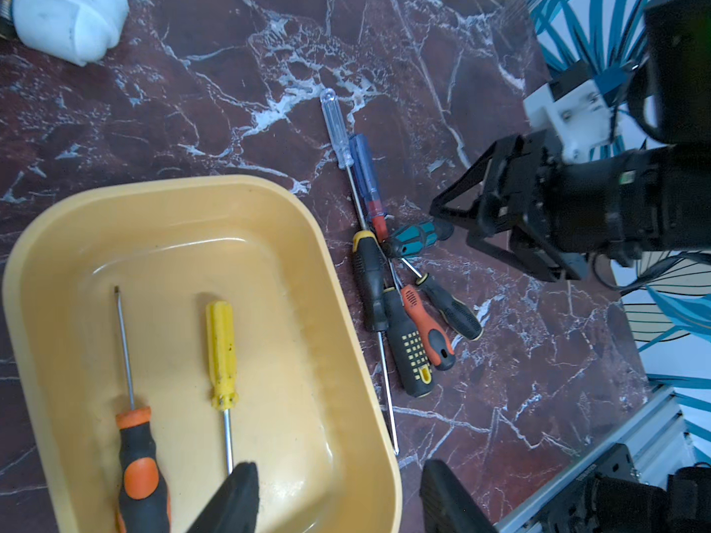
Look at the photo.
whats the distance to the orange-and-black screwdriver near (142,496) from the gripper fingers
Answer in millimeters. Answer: That's about 152 millimeters.
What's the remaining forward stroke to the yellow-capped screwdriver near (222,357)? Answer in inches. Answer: Roughly 4.6 inches.
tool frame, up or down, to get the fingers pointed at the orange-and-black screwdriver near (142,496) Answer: Go down.
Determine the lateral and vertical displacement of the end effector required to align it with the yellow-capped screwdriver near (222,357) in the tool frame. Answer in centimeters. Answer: Shift 7.7 centimeters left and 5.3 centimeters down.
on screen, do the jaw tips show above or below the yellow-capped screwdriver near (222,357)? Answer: The jaw tips appear below the yellow-capped screwdriver near (222,357) in the image.
